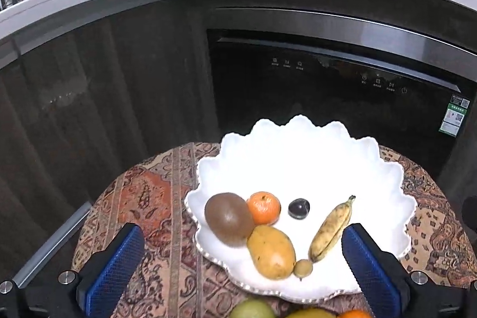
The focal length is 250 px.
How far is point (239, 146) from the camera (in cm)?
37.7
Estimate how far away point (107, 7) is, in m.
0.342
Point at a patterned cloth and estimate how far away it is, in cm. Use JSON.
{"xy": [152, 204], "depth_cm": 36.8}
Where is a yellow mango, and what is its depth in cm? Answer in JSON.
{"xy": [271, 251], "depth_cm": 25.6}
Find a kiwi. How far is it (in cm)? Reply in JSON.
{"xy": [228, 217], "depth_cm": 27.3}
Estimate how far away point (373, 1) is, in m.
0.329
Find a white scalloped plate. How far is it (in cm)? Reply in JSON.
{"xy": [299, 159], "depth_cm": 38.8}
